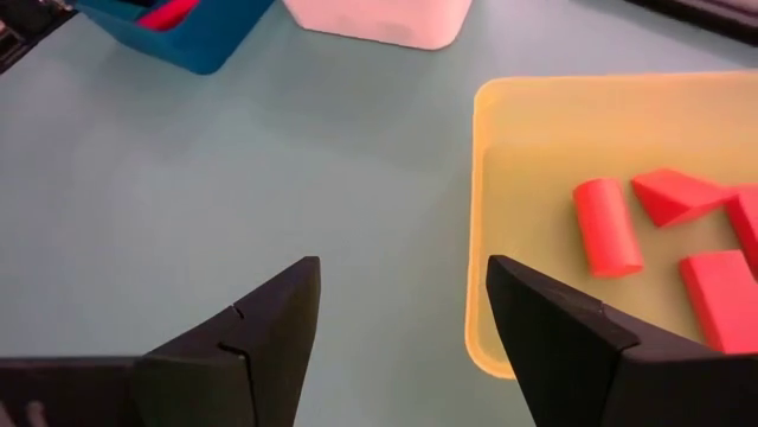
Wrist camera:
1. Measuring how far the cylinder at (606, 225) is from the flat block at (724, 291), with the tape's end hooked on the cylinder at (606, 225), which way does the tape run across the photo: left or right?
right
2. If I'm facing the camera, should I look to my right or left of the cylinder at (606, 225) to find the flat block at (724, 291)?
left
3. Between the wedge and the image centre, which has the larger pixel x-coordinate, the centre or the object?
the object
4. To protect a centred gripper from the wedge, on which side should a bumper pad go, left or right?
right
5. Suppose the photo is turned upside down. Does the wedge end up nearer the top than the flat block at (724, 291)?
no
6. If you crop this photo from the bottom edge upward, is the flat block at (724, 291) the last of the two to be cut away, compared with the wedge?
no
